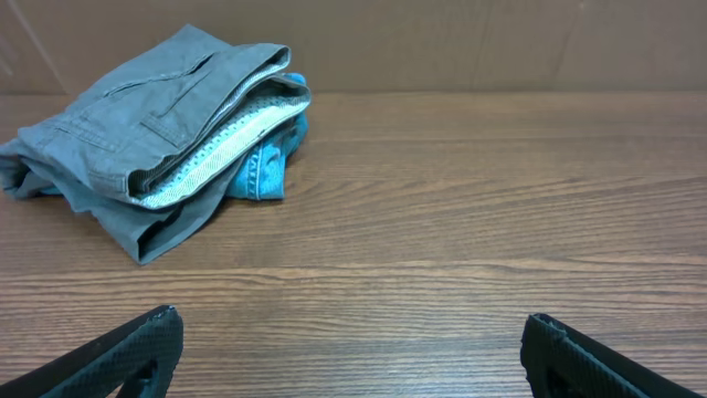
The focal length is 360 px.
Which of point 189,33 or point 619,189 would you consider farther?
point 189,33

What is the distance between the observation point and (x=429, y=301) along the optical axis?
288 millimetres

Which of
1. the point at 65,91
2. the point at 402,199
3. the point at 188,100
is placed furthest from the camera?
the point at 65,91

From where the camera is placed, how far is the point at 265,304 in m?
0.28

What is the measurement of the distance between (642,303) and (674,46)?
551 millimetres

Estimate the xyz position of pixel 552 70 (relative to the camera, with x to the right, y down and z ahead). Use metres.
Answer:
(0.339, -0.222, 0.609)

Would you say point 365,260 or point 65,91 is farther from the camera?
point 65,91

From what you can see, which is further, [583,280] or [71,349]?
[583,280]

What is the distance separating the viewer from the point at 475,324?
27.1 centimetres

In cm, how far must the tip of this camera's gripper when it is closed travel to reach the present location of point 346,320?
18.7

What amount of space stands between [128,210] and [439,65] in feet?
1.62

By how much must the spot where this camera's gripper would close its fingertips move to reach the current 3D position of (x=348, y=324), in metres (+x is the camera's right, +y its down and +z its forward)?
(-0.004, 0.060, 0.175)

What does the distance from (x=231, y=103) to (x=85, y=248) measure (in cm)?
18.9

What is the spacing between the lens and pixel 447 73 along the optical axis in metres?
0.60

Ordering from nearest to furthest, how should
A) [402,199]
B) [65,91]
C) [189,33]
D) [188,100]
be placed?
[188,100] → [402,199] → [189,33] → [65,91]

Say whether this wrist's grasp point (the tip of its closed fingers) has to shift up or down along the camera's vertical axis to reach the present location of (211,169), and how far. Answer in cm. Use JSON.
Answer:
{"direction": "up", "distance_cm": 6.2}

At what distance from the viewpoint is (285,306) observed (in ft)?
0.92

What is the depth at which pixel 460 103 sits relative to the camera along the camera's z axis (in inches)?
22.83

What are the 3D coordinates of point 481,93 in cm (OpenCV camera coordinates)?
(21.6, -18.3, 61.3)

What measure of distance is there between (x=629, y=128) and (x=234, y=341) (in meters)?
0.59

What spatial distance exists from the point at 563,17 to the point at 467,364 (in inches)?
22.06

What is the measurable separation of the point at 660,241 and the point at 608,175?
11.1 cm

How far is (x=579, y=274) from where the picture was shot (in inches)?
12.18

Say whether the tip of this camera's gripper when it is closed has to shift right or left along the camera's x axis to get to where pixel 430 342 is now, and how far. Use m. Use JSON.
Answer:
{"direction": "right", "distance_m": 0.056}

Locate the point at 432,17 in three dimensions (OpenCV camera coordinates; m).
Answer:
(0.117, -0.277, 0.540)

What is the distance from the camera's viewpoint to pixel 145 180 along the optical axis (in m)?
0.30

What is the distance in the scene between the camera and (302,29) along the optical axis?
542 millimetres
